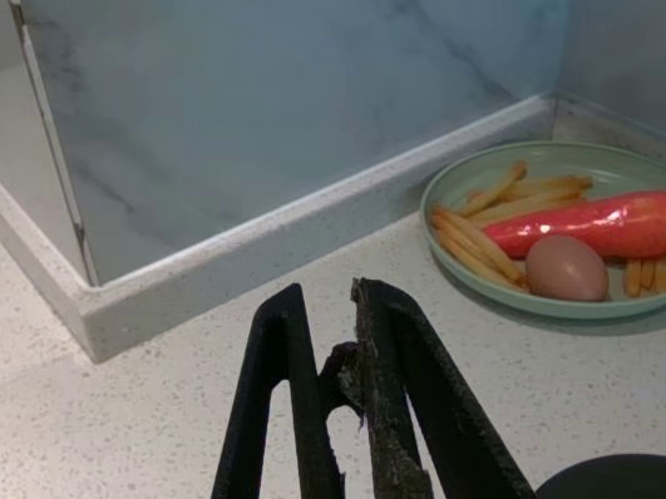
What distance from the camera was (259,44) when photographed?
0.487 m

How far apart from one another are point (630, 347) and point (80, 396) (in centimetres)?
32.8

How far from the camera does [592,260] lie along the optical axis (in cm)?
50.1

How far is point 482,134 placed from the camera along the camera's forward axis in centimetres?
63.8

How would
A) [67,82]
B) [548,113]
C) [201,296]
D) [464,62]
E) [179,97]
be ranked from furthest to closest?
[548,113], [464,62], [201,296], [179,97], [67,82]

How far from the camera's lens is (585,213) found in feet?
1.756

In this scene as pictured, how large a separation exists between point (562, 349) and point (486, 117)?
225 mm

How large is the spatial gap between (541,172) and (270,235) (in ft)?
0.739

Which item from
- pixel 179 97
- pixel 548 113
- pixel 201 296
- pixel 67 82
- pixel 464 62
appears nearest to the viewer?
pixel 67 82

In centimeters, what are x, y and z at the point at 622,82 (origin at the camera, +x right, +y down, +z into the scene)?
(21.5, -12.3, 63.7)

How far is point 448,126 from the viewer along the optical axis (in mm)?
624

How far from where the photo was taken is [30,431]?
17.68 inches

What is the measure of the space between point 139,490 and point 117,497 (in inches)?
0.48

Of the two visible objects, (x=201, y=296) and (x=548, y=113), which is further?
(x=548, y=113)

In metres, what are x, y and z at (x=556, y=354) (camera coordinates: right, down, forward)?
(0.131, 0.063, 0.488)

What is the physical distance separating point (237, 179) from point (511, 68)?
0.810 ft

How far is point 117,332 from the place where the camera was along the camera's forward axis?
49.5 centimetres

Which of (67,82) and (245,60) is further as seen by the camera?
(245,60)

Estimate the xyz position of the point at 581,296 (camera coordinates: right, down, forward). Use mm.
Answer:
(146, 29, 493)

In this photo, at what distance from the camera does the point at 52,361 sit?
49.6cm

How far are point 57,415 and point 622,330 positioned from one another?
1.124 feet

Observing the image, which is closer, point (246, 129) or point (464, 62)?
point (246, 129)

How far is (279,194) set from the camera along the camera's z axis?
0.548 m
